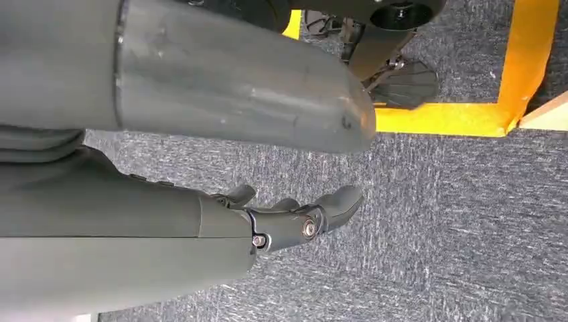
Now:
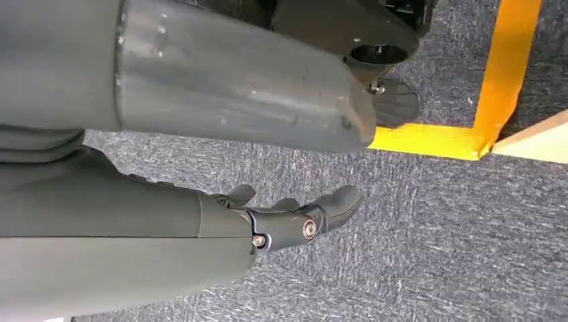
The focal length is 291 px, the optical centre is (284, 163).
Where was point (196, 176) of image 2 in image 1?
[211, 172]
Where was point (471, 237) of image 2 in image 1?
[502, 218]
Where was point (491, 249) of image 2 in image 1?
[525, 229]
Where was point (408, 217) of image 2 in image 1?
[432, 201]
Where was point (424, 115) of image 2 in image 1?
[443, 94]
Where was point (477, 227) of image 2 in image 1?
[507, 207]
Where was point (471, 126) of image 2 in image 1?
[496, 101]
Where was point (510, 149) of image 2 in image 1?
[539, 123]
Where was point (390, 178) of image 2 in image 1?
[411, 161]
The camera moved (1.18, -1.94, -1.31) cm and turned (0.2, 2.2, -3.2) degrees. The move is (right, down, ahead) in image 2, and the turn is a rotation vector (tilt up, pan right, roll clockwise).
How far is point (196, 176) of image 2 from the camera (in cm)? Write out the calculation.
Same point in image 1: (211, 172)
Lens distortion: small
Corrected for the turn = (211, 172) rotated by (-0.2, -2.2, 3.2) degrees = (199, 169)
Parallax in y = 169 − 176 = -7 px, too small to triangulate
Depth ≈ 82.8 cm
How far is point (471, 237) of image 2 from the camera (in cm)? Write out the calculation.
Same point in image 1: (502, 218)
Lens distortion: small
Corrected for the turn = (502, 218) rotated by (-0.2, -2.2, 3.2) degrees = (482, 229)
Parallax in x = 482 − 471 = 11 px
Pixels from centre = 482 − 284 = 198 px
Depth = (focal length × move right − pixels from centre × move ahead) ÷ parallax = (291 × 1.18 − 198 × (-1.31)) ÷ 11 = (343.38 − (-259.38)) ÷ 11 = 602.76 ÷ 11 = 54.8 cm
